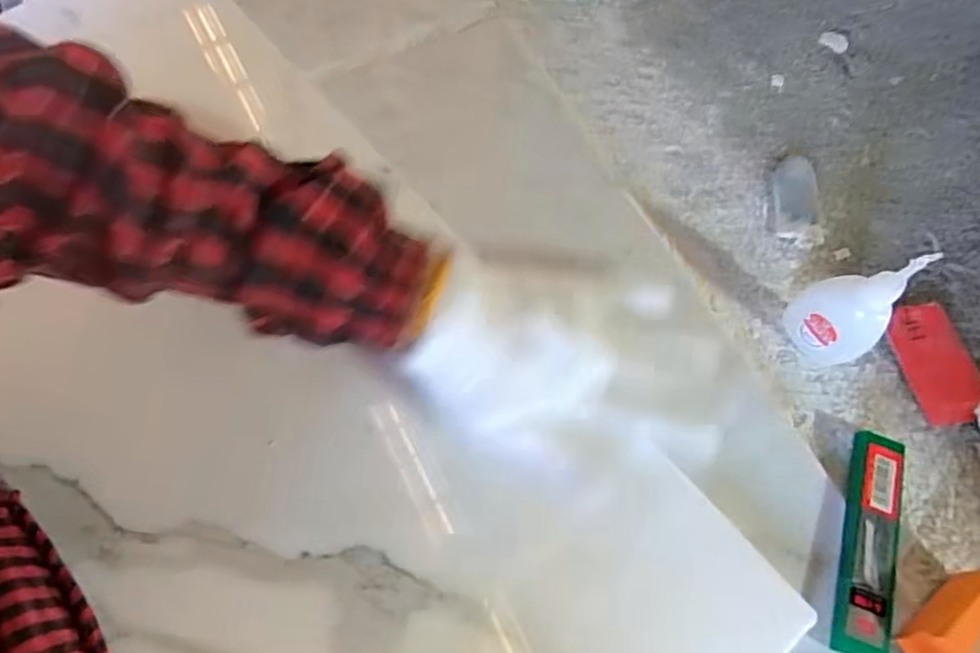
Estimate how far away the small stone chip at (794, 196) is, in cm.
42.5
